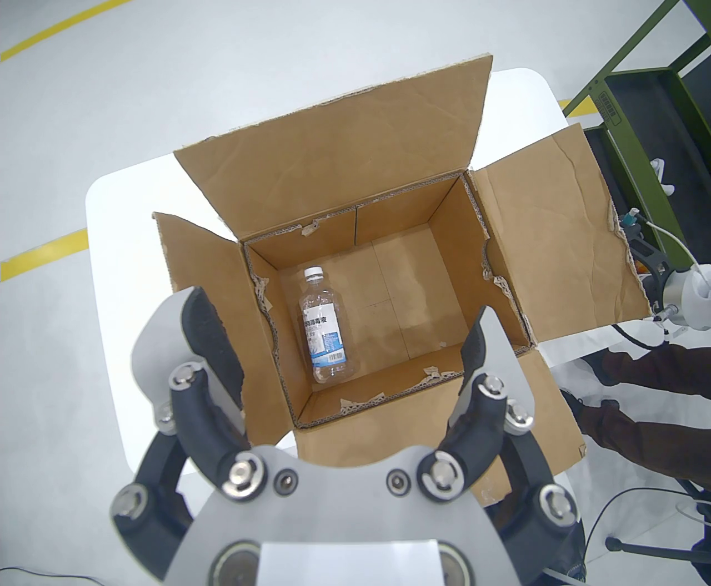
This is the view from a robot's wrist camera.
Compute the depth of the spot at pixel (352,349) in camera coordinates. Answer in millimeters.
approximately 453 millimeters
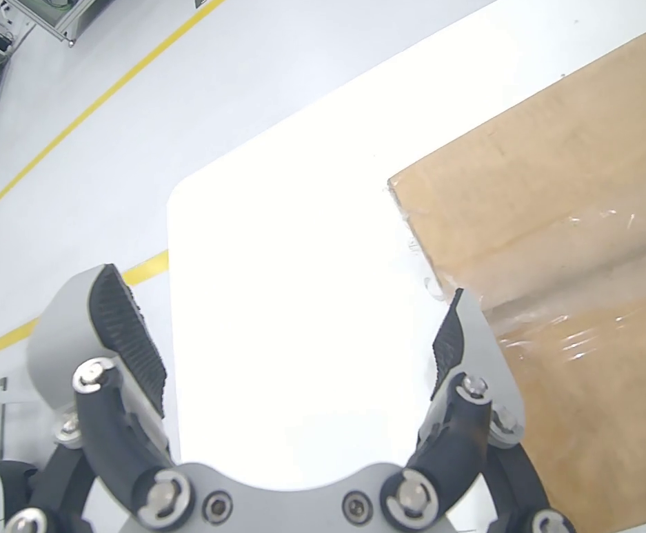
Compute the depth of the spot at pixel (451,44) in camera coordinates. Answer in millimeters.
approximately 441 millimeters
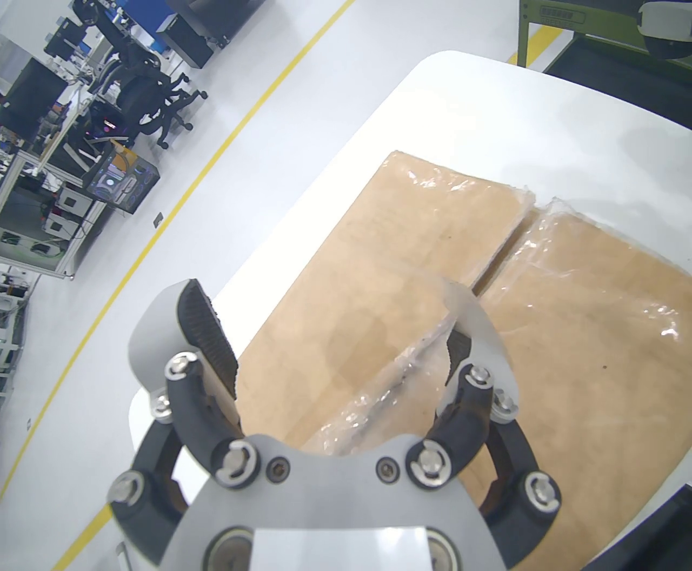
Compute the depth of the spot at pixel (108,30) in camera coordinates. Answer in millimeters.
approximately 1890 millimeters
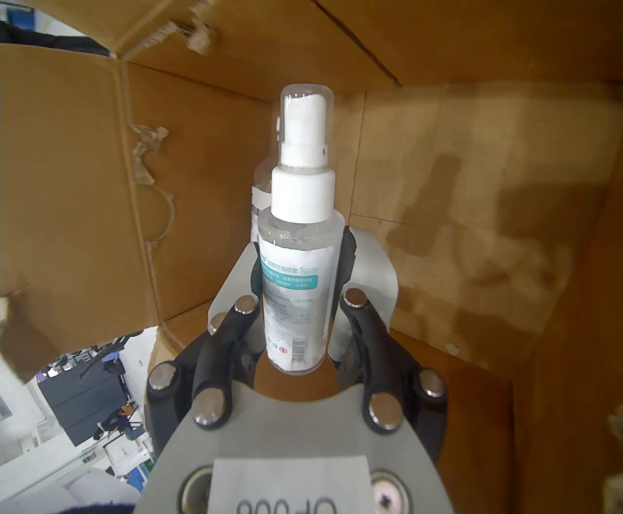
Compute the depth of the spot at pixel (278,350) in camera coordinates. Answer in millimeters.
approximately 122 millimeters
